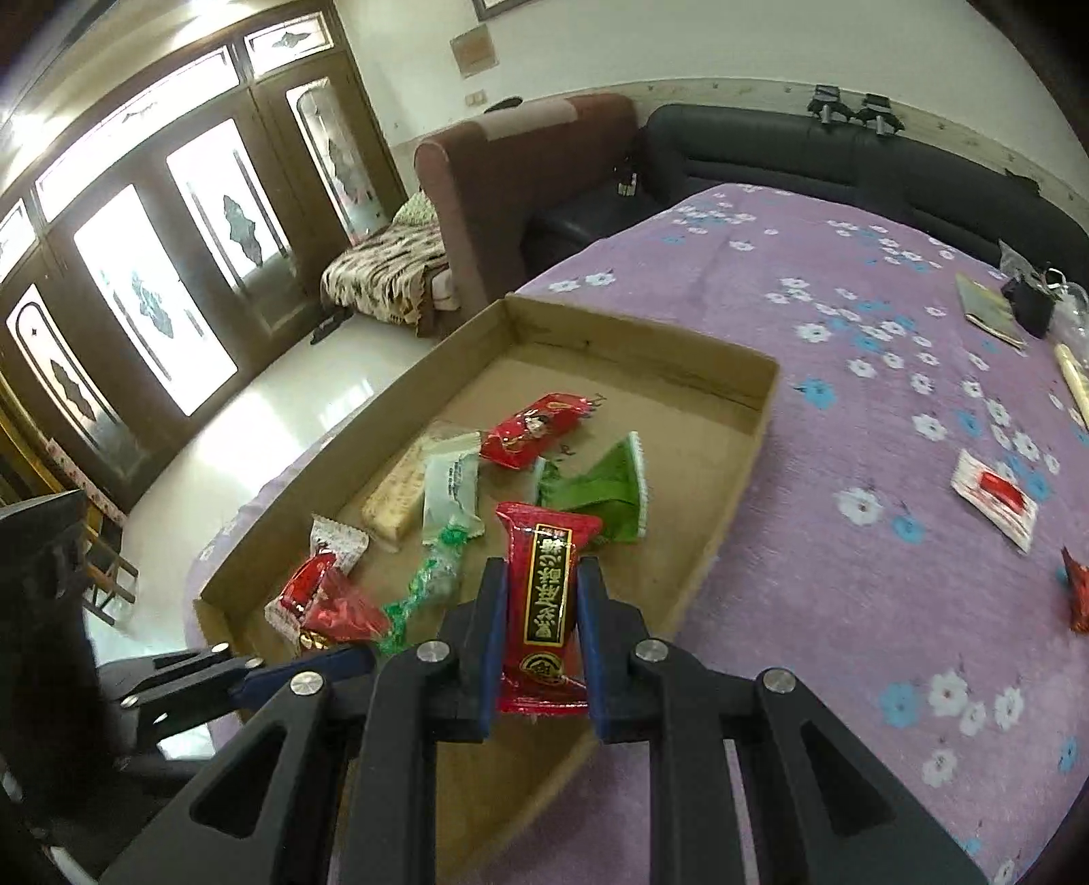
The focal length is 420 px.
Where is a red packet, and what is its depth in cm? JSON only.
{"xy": [546, 539], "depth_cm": 12.4}
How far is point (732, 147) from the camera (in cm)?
101.8
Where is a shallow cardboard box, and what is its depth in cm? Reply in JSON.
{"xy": [693, 395], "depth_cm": 24.0}
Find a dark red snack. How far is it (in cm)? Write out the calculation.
Location: (512, 444)
Edge pixels: (520, 411), (548, 443)
Size in the image = √((548 - 520)² + (443 - 411)²) = 43 px
Actual size ≈ 2.3 cm
Distance = focal length × actual size / size in the image = 420 × 2.3 / 43 = 22.5 cm
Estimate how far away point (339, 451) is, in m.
0.237
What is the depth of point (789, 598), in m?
0.155
